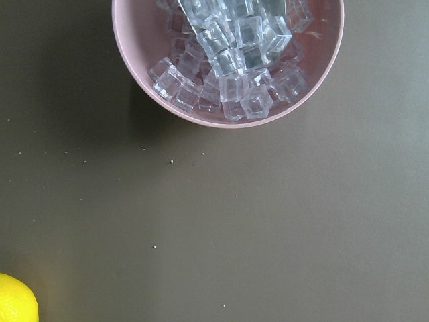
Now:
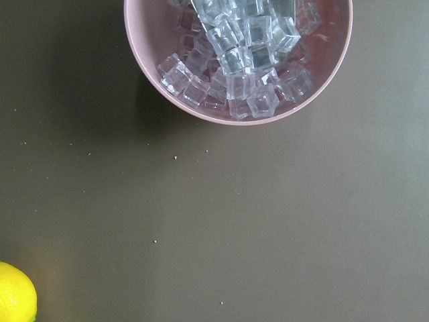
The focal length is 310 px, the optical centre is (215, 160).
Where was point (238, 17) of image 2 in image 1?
[229, 19]
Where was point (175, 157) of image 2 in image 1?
[171, 162]
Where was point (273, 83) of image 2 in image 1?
[266, 84]
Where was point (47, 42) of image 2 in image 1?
[37, 50]
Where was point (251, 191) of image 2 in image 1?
[249, 192]
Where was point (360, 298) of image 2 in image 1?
[363, 295]
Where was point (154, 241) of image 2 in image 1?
[153, 247]
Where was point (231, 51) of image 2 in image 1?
[222, 54]
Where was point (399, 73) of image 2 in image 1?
[393, 67]
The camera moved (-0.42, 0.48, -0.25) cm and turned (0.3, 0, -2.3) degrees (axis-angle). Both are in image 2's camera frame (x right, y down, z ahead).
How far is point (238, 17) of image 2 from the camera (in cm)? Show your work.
In image 1: (229, 19)
Lens distortion: small
With the camera's turn undone = (229, 19) rotated by (-0.3, 0, 2.3) degrees = (235, 22)
Shift in y = 22 - 17 = 5 px, too small to triangulate
Depth by eye ≈ 27.8 cm
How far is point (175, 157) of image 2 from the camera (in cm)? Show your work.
In image 1: (171, 162)
Lens distortion: small
With the camera's turn undone = (171, 162) rotated by (-0.3, 0, 2.3) degrees = (171, 162)
Shift in y = 162 - 157 = 5 px, too small to triangulate
Depth by eye ≈ 36.3 cm
